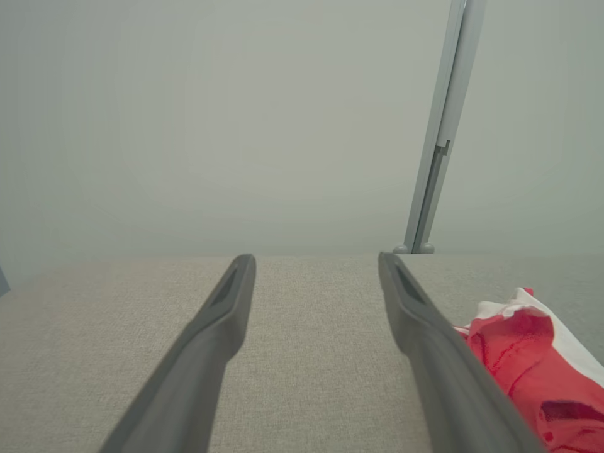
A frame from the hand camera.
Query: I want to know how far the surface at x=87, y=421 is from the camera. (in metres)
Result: 0.220 metres.
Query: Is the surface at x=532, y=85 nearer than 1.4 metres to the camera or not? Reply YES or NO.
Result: YES.
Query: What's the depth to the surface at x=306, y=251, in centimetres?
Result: 76.9 centimetres.
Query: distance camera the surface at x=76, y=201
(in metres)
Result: 0.671 metres.
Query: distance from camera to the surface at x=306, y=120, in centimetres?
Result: 64.9 centimetres.
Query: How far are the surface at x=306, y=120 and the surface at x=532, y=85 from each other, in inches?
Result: 20.0 inches.
